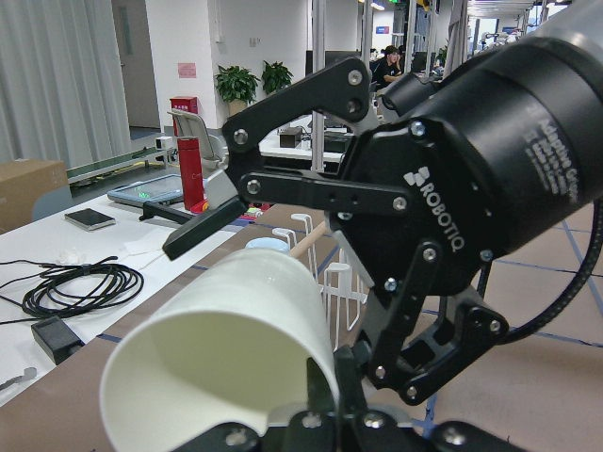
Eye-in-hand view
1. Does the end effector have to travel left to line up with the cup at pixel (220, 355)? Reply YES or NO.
YES
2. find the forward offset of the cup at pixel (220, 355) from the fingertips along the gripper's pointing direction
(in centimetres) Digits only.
2.9
